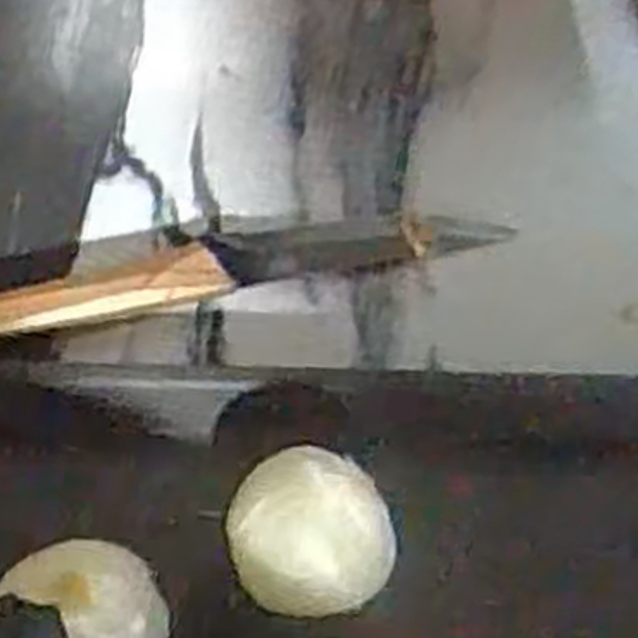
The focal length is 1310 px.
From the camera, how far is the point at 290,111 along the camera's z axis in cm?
51.8

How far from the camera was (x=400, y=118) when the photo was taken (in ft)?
1.71

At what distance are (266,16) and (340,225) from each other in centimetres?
10.5

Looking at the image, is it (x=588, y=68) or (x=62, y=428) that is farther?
(x=588, y=68)

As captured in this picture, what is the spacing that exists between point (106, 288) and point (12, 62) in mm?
122

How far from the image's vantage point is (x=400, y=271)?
19.18 inches

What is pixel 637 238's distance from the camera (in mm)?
502

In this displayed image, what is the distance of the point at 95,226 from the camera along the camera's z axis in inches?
19.51

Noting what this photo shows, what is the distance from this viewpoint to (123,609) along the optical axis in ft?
1.31

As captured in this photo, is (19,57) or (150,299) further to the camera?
(19,57)

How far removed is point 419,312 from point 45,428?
14.0cm

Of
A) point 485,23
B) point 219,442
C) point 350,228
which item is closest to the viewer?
point 219,442

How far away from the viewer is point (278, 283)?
484 millimetres

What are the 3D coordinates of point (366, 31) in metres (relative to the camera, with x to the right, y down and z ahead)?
(0.019, -0.116, 0.540)

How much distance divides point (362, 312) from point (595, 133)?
124mm

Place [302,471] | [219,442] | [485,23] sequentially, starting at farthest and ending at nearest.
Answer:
[485,23]
[219,442]
[302,471]

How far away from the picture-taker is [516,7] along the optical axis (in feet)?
1.81

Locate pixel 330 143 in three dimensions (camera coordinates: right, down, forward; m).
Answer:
(0.004, -0.068, 0.512)

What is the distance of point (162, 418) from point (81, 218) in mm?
95

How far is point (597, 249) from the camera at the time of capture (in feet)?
1.63

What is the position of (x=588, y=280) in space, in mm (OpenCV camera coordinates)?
(100, -14, 488)

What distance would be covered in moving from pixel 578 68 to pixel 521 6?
1.45 inches

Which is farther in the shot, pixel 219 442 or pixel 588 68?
pixel 588 68
